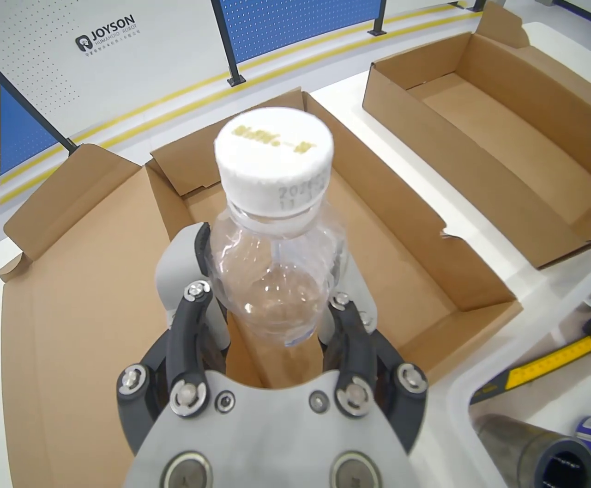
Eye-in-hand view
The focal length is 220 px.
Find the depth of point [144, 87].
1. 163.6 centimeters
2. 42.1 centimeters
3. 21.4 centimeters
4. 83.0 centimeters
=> 1
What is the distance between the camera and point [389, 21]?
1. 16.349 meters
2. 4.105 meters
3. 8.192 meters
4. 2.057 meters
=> 4
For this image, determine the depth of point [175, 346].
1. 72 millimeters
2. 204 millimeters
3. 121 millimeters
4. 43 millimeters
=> 1
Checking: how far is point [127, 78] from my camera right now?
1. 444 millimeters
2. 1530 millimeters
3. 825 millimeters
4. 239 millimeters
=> 2
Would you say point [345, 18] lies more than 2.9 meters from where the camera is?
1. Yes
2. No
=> 2
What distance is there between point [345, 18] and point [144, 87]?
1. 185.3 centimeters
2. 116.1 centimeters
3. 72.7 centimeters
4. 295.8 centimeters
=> 1
